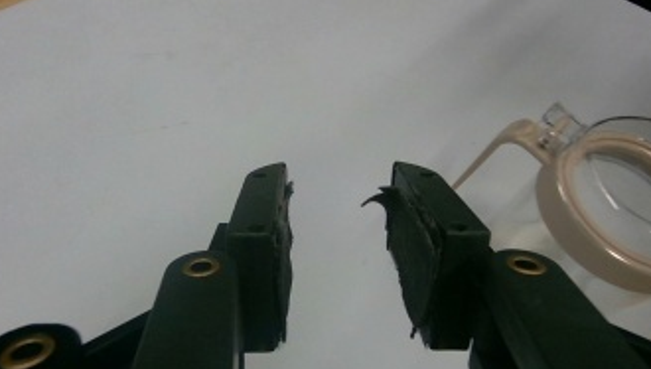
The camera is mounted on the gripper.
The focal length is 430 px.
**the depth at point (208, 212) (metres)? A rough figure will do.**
0.26 metres.

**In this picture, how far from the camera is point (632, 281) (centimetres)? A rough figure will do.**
19 centimetres.

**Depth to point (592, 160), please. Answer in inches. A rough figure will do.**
8 inches.

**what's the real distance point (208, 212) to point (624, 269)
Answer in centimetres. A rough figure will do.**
22 centimetres.

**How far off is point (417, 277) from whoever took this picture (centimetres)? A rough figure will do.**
9 centimetres.

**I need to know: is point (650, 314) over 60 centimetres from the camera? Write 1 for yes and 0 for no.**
0

